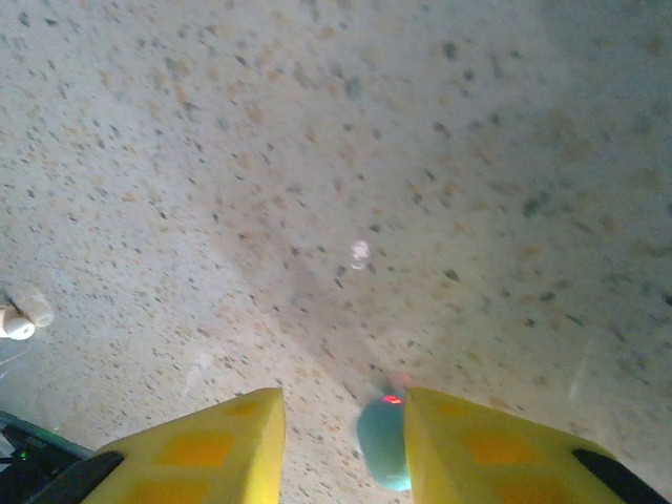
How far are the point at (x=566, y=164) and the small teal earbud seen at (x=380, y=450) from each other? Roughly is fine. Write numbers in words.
Eighty-six millimetres

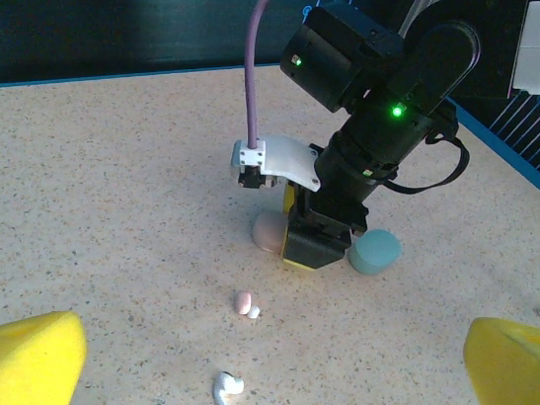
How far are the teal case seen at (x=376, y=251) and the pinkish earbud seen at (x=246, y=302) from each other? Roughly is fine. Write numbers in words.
One hundred fifty-four millimetres

